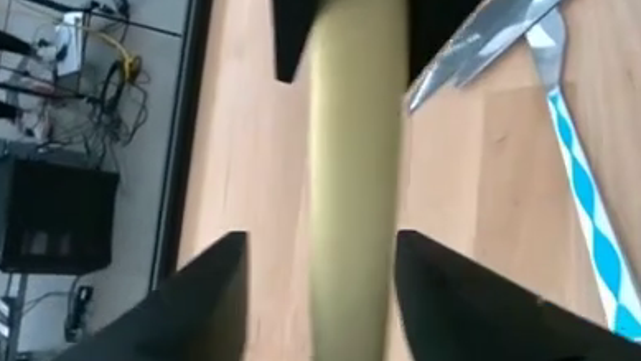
the spot at pixel 101,63 range from camera (m) = 3.00
real distance the spot at pixel 640,355 to the spot at pixel 297,86 (m) = 0.37
distance camera to the spot at pixel 68,114 (m) = 3.20
the spot at pixel 473,335 depth from viewpoint (m) = 0.07
spatial distance the spot at pixel 68,114 to the spot at pixel 468,317 (m) = 3.53
the spot at pixel 297,86 observed depth (m) = 0.42
